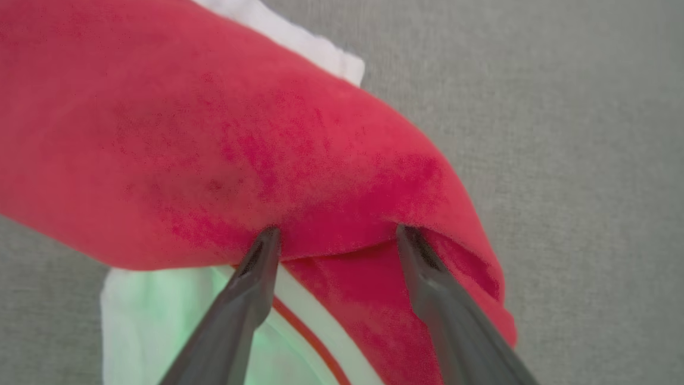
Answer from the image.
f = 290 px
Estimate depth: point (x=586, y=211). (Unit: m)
roughly 0.164 m
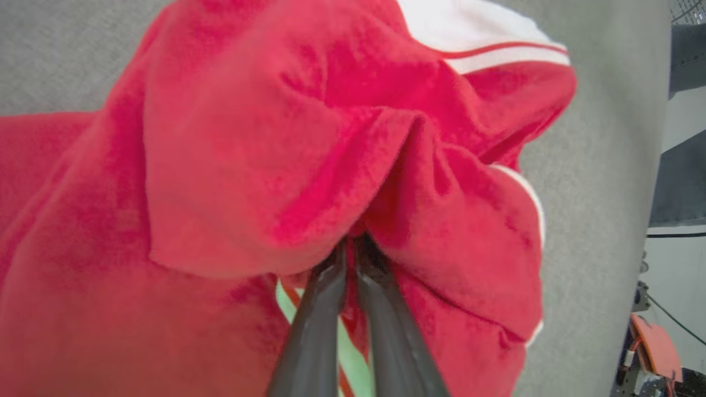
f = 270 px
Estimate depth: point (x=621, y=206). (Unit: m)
roughly 0.171 m
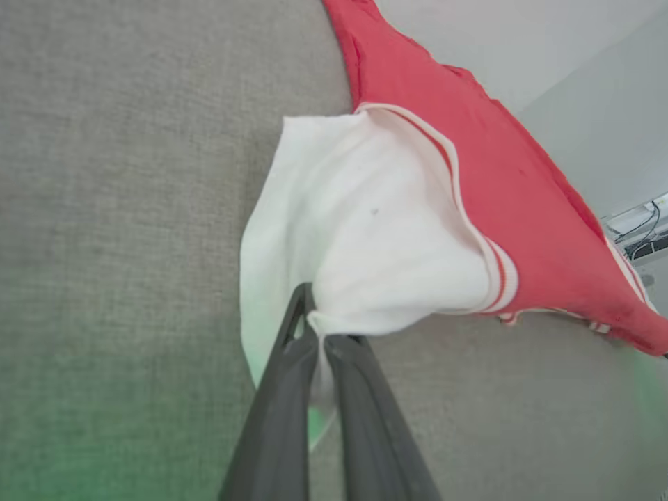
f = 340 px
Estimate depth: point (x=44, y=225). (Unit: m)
roughly 0.092 m
